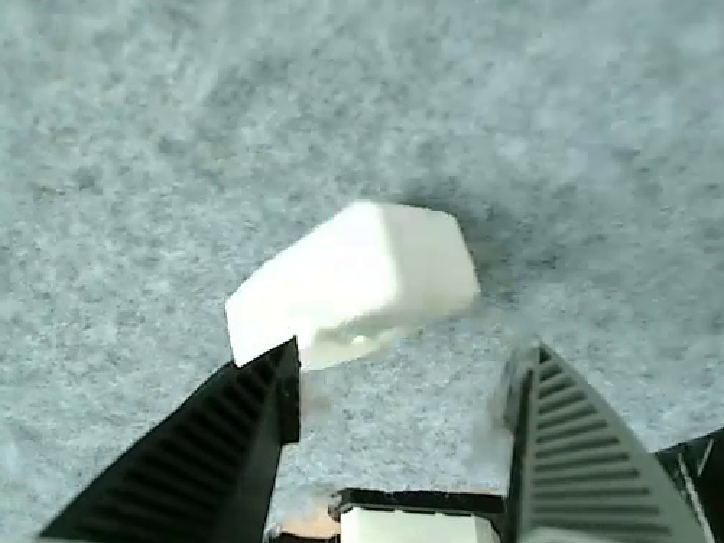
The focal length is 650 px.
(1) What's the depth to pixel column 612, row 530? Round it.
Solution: roughly 0.08 meters
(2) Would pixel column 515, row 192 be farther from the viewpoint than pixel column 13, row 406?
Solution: nope
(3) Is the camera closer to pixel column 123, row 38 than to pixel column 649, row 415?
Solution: yep
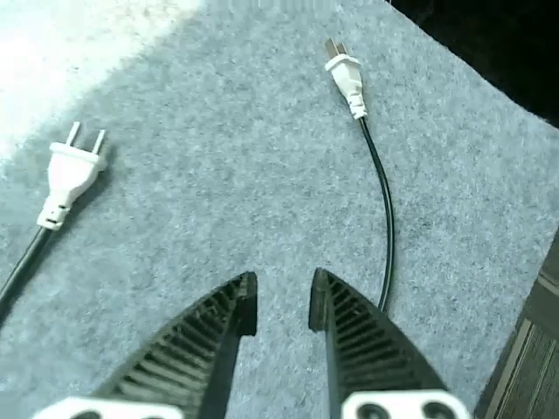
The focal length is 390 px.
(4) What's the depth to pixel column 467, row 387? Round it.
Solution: roughly 0.23 meters
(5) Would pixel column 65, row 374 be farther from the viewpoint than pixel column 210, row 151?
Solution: nope
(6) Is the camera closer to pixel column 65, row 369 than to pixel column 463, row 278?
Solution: yep
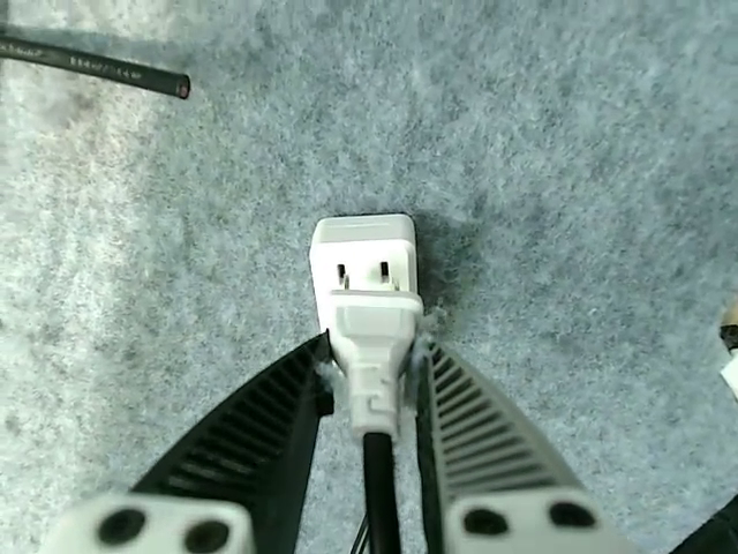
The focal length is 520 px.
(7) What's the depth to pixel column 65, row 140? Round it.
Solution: roughly 0.15 meters
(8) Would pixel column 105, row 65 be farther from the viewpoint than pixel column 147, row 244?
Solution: nope
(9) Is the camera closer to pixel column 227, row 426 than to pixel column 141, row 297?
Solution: yep
